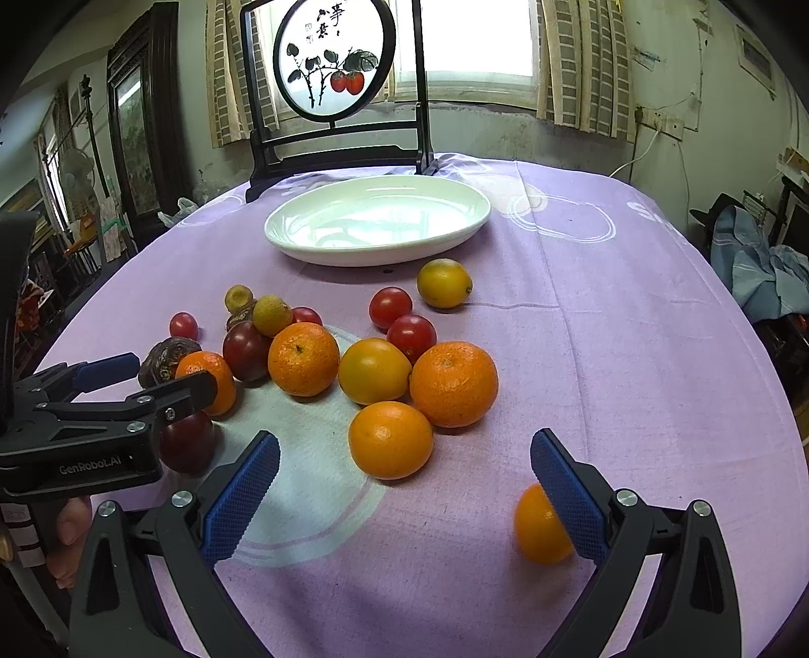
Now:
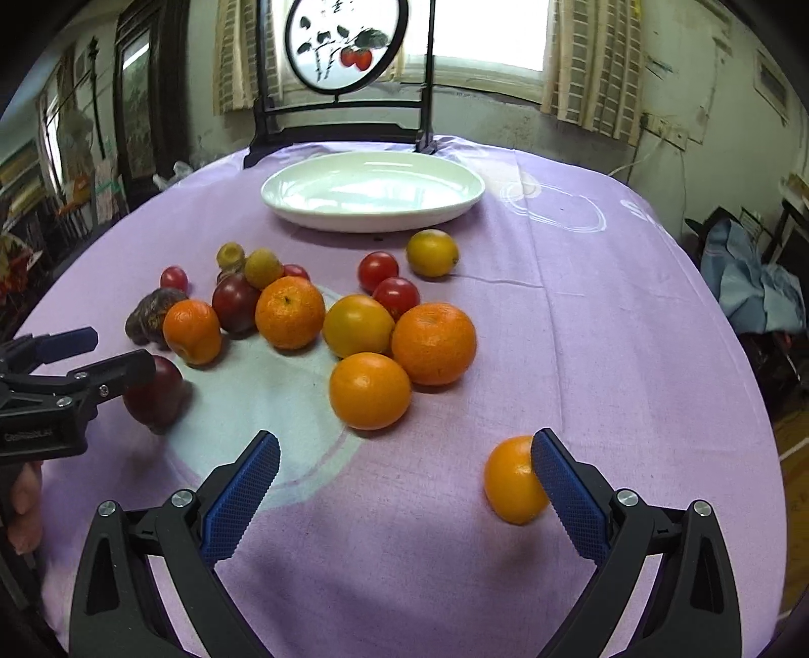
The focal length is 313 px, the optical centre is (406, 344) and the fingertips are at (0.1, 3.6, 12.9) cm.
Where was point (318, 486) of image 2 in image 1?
[344, 538]
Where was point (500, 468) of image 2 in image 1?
[529, 509]
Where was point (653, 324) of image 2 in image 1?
[672, 334]
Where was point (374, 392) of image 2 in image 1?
[395, 441]
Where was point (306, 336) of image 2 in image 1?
[321, 383]
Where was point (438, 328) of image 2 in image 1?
[457, 371]
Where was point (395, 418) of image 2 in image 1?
[417, 466]
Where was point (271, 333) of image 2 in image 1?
[285, 383]
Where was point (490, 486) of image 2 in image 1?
[519, 529]
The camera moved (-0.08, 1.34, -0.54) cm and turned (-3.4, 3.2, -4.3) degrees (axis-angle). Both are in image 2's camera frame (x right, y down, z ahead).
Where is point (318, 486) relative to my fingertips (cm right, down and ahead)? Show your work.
Match in image 1: (344, 538)
Lens distortion: too large to triangulate
Estimated depth ≈ 13.1 cm
Right of the camera ≈ -4.1 cm
Down from the camera ≈ 6.6 cm
Offset = (right, down, depth) − fingertips = (-4.1, 6.6, 13.1) − (0.1, 3.6, 12.9) = (-4.2, 3.0, 0.2) cm
Would the fingertips close on that exact spot? no
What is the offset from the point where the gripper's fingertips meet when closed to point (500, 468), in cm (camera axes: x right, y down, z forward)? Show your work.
Match in image 1: (529, 509)
Lens distortion: too large to triangulate
Estimated depth ≈ 11.9 cm
Right of the camera ≈ 3.9 cm
Down from the camera ≈ 5.2 cm
Offset = (right, down, depth) − fingertips = (3.9, 5.2, 11.9) − (0.1, 3.6, 12.9) = (3.8, 1.6, -1.0) cm
Would the fingertips close on that exact spot? maybe
